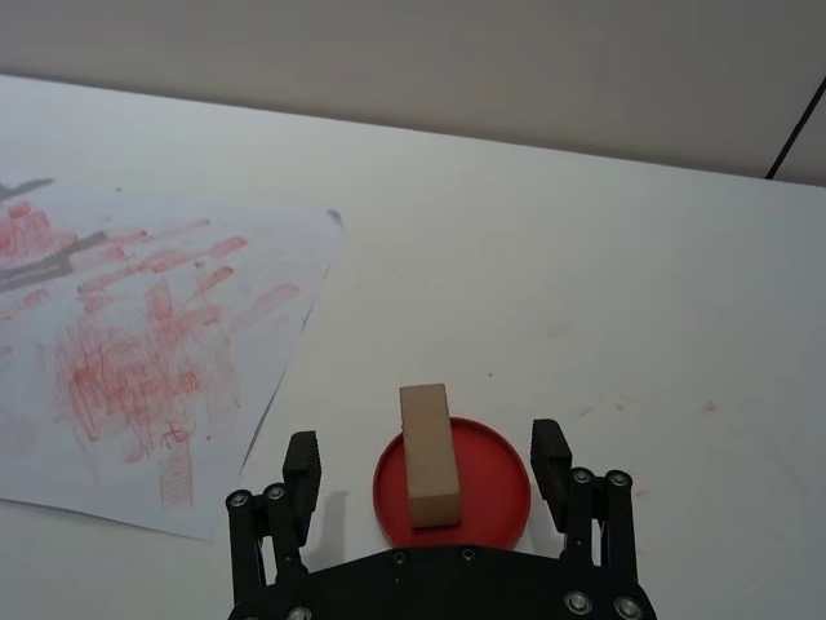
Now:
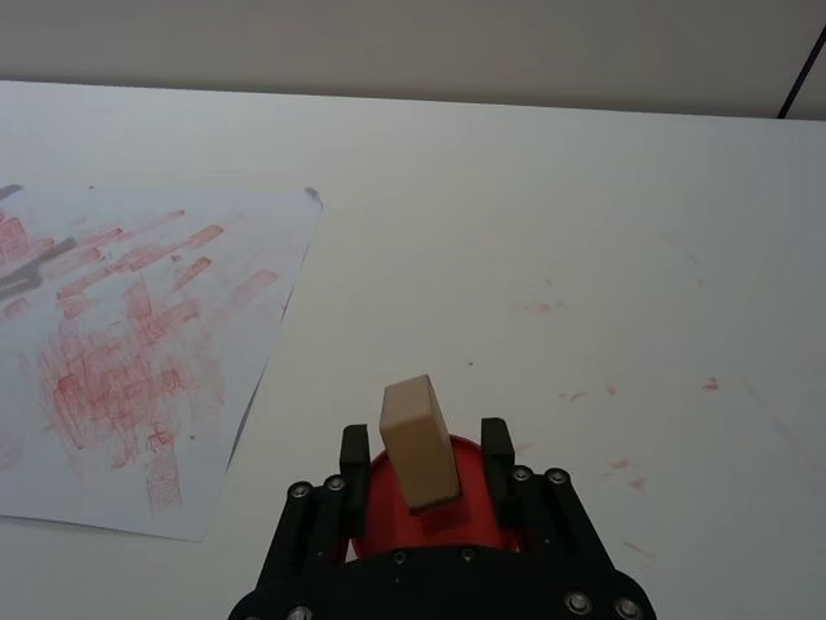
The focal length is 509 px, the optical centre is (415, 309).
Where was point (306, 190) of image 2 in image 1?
[328, 212]
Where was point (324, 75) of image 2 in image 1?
[349, 105]
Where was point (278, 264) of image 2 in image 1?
[299, 277]
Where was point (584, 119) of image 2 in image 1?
[592, 168]
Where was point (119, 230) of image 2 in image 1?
[143, 233]
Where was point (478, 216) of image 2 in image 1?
[492, 248]
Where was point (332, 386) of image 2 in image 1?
[347, 398]
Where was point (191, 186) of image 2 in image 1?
[217, 197]
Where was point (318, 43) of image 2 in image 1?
[347, 75]
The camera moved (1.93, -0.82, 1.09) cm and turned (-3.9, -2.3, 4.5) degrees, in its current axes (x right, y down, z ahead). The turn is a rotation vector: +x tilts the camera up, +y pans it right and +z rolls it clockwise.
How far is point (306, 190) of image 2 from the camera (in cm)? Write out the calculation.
Same point in image 1: (328, 212)
Lens distortion: small
Corrected for the turn = (328, 212) rotated by (3.9, 2.3, -4.5) degrees = (339, 183)
Parallax in x = 339 − 306 = 33 px
Pixels from centre = 339 − 415 = -76 px
Depth = (focal length × move right − pixels from centre × move ahead) ÷ parallax = (509 × 1.93 − (-76) × 1.09) ÷ 33 = (982.37 − (-82.84)) ÷ 33 = 1065.21 ÷ 33 = 32.3 cm
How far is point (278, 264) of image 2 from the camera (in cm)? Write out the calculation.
Same point in image 1: (299, 277)
Lens distortion: small
Corrected for the turn = (299, 277) rotated by (3.9, 2.3, -4.5) degrees = (316, 251)
Parallax in x = 316 − 278 = 38 px
Pixels from centre = 316 − 415 = -99 px
Depth = (focal length × move right − pixels from centre × move ahead) ÷ parallax = (509 × 1.93 − (-99) × 1.09) ÷ 38 = (982.37 − (-107.91)) ÷ 38 = 1090.28 ÷ 38 = 28.7 cm
